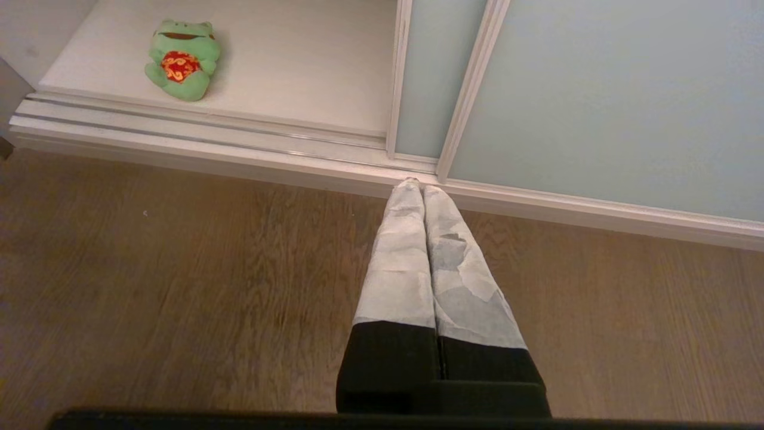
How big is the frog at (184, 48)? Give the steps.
Real size: about 15.5 cm
Opposite edges: (173, 96), (191, 22)
Apparent size = sqrt((191 - 173)^2 + (96 - 22)^2) = 76 px
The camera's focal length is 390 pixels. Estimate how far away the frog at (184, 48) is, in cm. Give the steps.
Depth = focal length * real size / apparent size = 390 * 15.5 / 76 = 79.5 cm
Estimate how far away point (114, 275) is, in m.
0.68
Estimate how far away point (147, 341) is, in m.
0.64
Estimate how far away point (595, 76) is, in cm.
48.2
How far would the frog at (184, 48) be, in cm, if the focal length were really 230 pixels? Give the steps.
Depth = focal length * real size / apparent size = 230 * 15.5 / 76 = 46.9 cm
